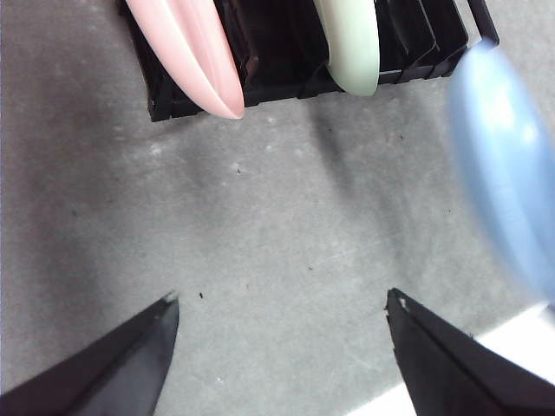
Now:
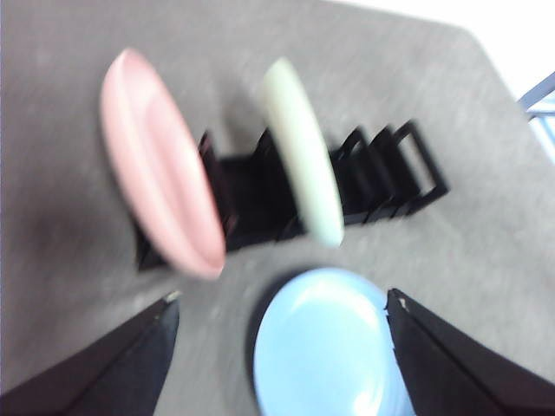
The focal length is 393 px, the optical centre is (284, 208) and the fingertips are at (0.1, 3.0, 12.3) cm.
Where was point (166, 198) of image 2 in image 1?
[177, 19]
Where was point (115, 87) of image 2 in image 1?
out of view
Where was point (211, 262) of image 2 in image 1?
[229, 104]
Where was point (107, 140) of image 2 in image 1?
out of view
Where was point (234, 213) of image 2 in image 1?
[253, 54]
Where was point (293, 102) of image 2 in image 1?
out of view
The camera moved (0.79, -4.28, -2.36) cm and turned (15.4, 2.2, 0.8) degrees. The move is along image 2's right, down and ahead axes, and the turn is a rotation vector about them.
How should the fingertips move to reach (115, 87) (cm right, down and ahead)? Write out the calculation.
Match in image 1: out of view, so can't triangulate
Depth ≈ 27.4 cm
Right of the camera = (x - centre x) * depth / focal length = (115 - 284) * 27.4 / 393 = -11.8 cm
Down from the camera = (y - centre y) * depth / focal length = (87 - 208) * 27.4 / 393 = -8.4 cm
Offset = (right, down, depth) - fingertips = (-11.8, -8.4, 27.4) - (0.1, 3.0, 12.3) = (-11.9, -11.4, 15.1) cm
Between the fingers? no
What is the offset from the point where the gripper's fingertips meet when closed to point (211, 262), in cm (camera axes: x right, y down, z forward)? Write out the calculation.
Match in image 1: (229, 104)
Lens distortion: small
With the camera's turn undone = (229, 104) rotated by (-15.4, -2.2, -0.8) degrees = (215, 213)
Parallax in y = 213 - 262 = -49 px
Pixels from centre = 213 - 208 = 5 px
Depth = (focal length * move down - pixels from centre * move ahead) / parallax = (393 * (-4.28) - 5 * (-2.36)) / (-49) = (-1682.04 - (-11.8)) / (-49) = -1670.24 / (-49) = 34.1 cm
Right of the camera = (x - centre x) * depth / focal length = (211 - 284) * 34.1 / 393 = -6.3 cm
Down from the camera = (y - centre y) * depth / focal length = (262 - 208) * 34.1 / 393 = 4.7 cm
Offset = (right, down, depth) - fingertips = (-6.3, 4.7, 34.1) - (0.1, 3.0, 12.3) = (-6.4, 1.7, 21.8) cm
Between the fingers? no
